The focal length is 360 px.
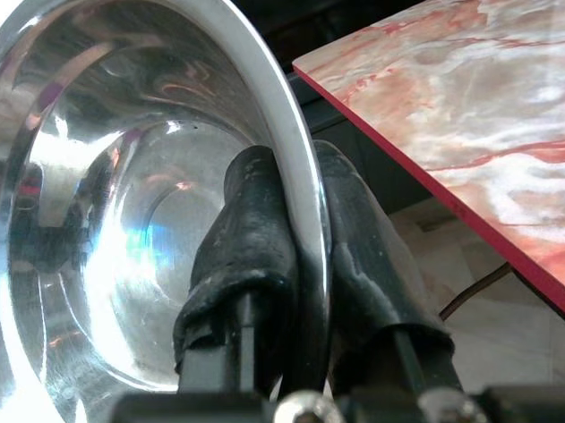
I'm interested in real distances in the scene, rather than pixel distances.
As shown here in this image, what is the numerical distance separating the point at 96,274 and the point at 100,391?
0.042 meters

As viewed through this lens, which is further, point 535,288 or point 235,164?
point 535,288

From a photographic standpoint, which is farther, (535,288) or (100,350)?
(535,288)

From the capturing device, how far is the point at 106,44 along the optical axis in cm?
11.1

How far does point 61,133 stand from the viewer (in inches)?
5.29

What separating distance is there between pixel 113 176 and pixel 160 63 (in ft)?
0.173

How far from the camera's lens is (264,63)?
0.061 m

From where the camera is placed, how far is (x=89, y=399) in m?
0.125

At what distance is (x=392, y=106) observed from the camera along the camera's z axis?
39.1 centimetres

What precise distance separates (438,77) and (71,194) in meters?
0.398

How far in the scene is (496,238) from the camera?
0.208 m

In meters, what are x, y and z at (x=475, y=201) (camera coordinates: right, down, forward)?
(0.123, -0.006, 0.232)

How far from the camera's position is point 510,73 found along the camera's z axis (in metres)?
0.350

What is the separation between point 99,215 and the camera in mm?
144

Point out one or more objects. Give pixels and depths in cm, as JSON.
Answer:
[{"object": "steel bowl", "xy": [132, 222], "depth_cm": 14.1}]

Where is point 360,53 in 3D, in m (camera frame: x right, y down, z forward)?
(0.131, -0.269, 0.613)

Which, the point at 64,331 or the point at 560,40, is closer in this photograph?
the point at 64,331
